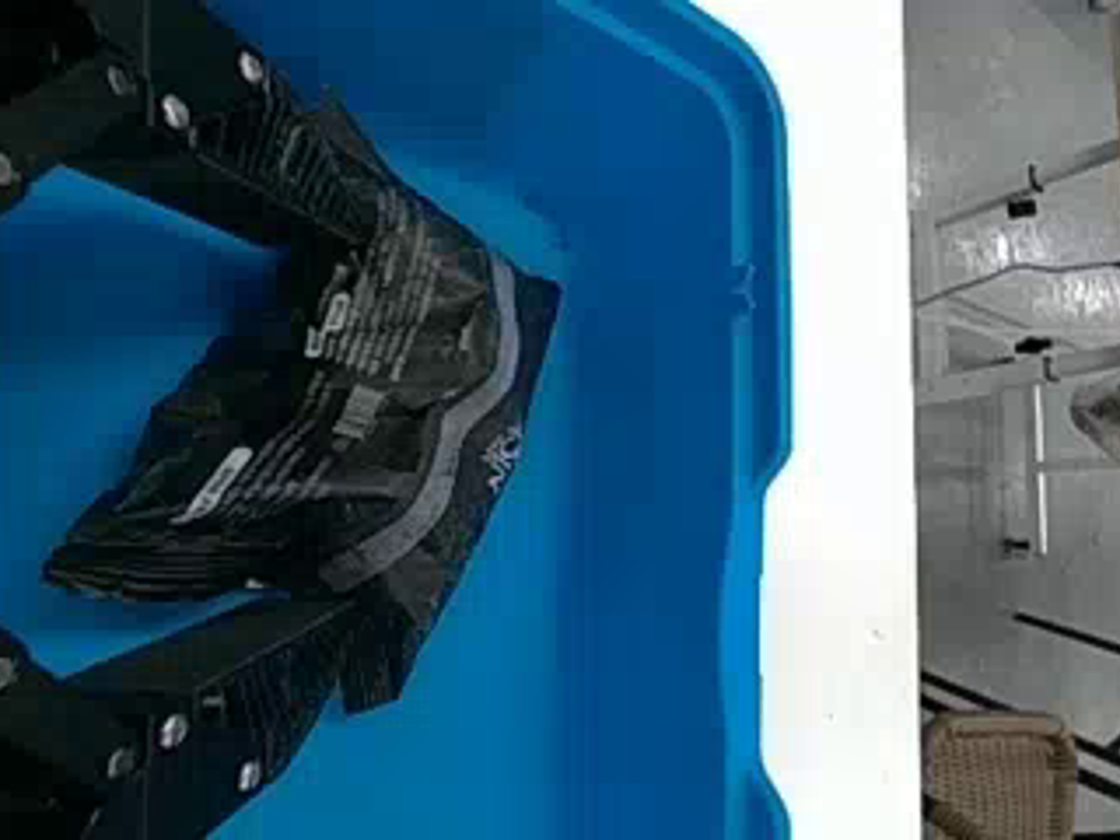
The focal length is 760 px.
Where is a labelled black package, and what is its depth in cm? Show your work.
Location: (327, 460)
Endpoints: (207, 351), (489, 514)
Size in the image = √((489 - 207)² + (514 - 351)²) = 326 px
Physical size ≈ 7.9 cm
Distance from the camera = focal length · physical size / size in the image = 760 · 7.9 / 326 = 18.4 cm
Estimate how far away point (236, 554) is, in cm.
16.9
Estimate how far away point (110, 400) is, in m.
0.175
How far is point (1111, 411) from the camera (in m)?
1.179
